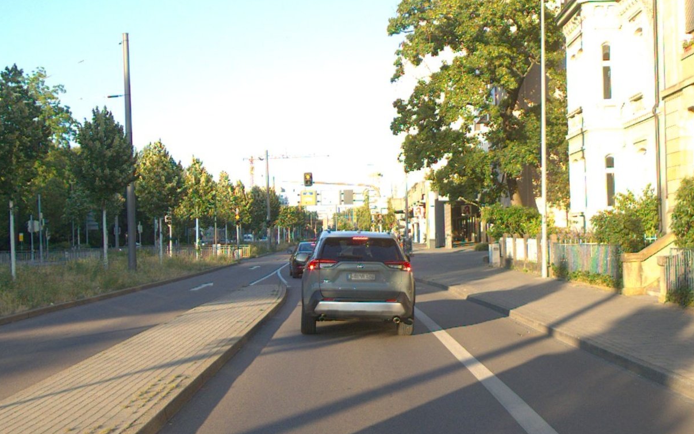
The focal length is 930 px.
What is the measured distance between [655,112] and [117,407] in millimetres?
24906

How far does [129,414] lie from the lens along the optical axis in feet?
25.5

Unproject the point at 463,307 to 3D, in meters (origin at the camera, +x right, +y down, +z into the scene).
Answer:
(2.77, 2.06, 21.89)

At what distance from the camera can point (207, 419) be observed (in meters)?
7.98

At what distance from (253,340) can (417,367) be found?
3839 mm

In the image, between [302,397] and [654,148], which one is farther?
[654,148]

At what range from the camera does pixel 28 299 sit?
21275 millimetres

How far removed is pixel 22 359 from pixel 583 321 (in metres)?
9.25

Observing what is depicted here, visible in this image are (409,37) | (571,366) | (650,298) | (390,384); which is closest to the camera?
(390,384)

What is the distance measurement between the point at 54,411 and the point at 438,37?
37334mm

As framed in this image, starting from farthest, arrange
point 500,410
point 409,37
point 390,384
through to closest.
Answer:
point 409,37 → point 390,384 → point 500,410

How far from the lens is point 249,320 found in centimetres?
1653

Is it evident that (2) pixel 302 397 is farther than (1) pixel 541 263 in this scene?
No

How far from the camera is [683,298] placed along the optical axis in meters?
17.4

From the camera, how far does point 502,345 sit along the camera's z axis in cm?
1395

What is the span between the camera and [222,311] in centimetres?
1895

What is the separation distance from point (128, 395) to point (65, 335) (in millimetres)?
8048

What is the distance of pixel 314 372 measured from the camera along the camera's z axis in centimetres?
1091

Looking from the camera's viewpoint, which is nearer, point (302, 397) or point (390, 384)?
point (302, 397)

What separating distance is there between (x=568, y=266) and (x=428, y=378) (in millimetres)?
18059

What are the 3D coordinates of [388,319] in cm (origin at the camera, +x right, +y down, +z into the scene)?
(63, 149, 1413)

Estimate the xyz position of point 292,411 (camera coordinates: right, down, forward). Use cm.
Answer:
(-50, 169, 842)

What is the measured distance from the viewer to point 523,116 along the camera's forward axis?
4671 cm
